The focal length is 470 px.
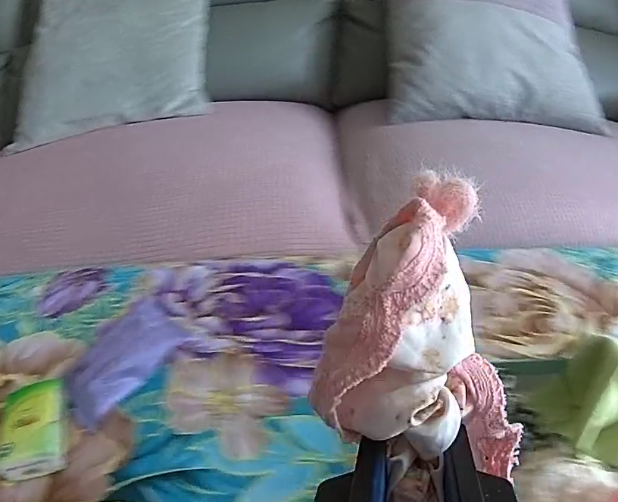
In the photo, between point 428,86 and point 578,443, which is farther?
point 428,86

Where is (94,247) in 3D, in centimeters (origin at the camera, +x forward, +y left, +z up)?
(45.6, 22.8, 1.0)

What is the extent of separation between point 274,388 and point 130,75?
67.9 centimetres

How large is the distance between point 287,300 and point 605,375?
239mm

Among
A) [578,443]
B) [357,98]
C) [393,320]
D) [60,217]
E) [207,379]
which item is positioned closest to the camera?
[393,320]

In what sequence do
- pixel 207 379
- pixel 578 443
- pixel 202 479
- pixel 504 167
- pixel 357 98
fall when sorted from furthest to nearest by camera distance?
pixel 357 98
pixel 504 167
pixel 207 379
pixel 202 479
pixel 578 443

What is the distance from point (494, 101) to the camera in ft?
2.340

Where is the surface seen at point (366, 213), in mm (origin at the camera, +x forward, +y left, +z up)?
(544, -67, 44)

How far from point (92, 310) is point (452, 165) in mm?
460

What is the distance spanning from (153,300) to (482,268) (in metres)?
0.285

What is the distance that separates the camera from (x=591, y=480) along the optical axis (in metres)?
0.164

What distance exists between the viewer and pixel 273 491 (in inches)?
9.12

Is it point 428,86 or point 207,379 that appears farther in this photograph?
point 428,86

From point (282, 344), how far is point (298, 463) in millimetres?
96

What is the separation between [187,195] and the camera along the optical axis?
20.85 inches

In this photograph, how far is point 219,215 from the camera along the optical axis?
496mm

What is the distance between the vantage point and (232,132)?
0.700m

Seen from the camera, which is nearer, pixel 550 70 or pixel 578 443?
pixel 578 443

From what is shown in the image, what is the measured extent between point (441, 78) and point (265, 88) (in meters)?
0.350

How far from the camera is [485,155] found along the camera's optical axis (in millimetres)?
612

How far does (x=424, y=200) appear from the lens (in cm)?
11.0

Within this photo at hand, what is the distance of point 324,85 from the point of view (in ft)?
3.030

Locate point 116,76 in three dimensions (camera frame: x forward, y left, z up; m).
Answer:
(0.743, 0.354, 0.315)
